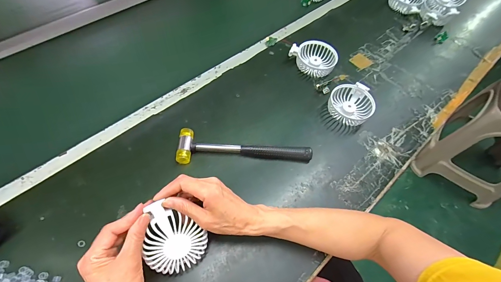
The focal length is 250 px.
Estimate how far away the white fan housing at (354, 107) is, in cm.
51.2
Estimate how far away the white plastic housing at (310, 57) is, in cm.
57.2
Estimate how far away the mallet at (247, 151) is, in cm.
45.1
